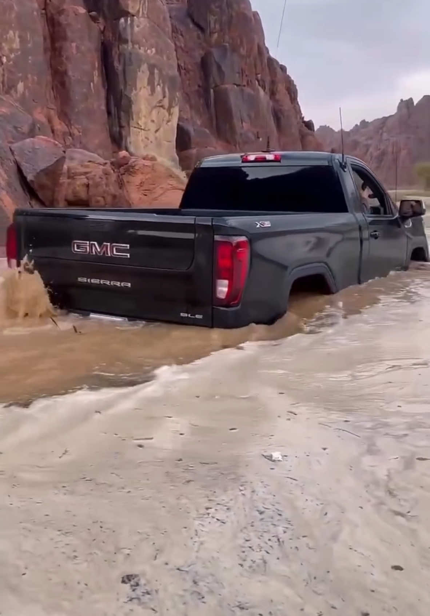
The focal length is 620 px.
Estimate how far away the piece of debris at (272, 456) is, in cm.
256.6
